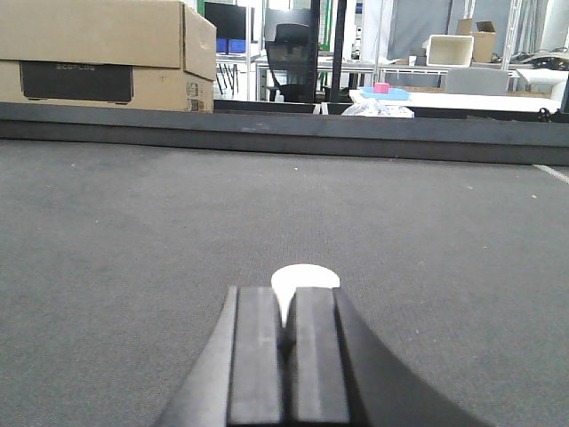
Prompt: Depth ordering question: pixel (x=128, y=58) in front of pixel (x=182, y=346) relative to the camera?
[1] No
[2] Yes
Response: [1]

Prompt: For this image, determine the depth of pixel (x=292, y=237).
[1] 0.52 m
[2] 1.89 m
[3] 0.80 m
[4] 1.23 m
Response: [1]

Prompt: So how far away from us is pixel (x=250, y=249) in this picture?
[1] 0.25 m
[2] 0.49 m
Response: [2]

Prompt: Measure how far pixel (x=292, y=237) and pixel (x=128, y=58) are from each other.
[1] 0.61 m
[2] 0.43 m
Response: [1]

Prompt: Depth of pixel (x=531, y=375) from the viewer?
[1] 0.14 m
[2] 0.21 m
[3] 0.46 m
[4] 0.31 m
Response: [4]

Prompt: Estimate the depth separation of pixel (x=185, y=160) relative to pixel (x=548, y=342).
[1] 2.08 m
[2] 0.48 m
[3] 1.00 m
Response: [2]

